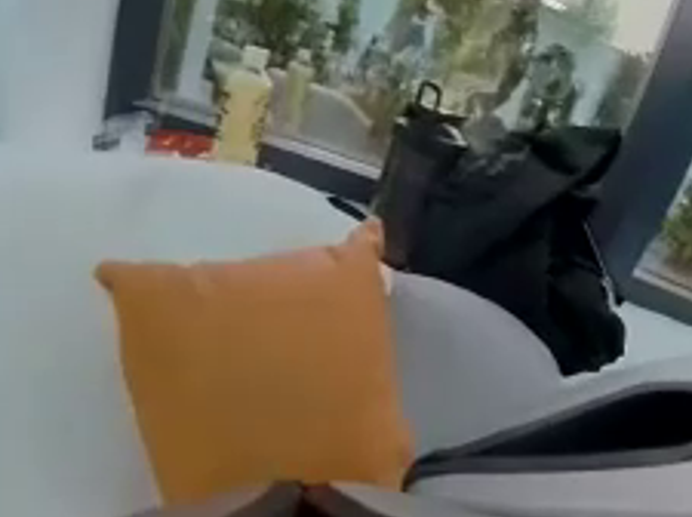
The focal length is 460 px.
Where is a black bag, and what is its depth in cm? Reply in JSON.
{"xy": [499, 223], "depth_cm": 47.0}
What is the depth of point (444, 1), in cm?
71.7
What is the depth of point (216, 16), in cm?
79.3
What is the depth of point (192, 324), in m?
0.255
